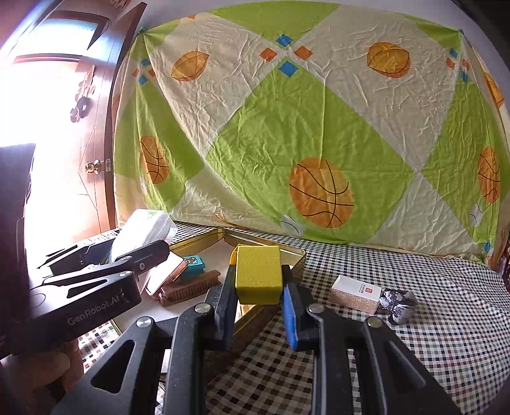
For a time-of-flight sensor at the lens, would the yellow sponge block at (259,284) or the brown brush at (172,293) return its echo later? Answer the brown brush at (172,293) or the yellow sponge block at (259,284).
=> The brown brush
For the yellow sponge block at (259,284) to have a smaller x coordinate than the brown brush at (172,293), which way must the x-axis increase across the image: right or left?
=> Left
If something is placed just right of the brown brush at (172,293) in the picture, is it on the side of the brown brush at (172,293) that faces the yellow sponge block at (259,284)?
=> Yes
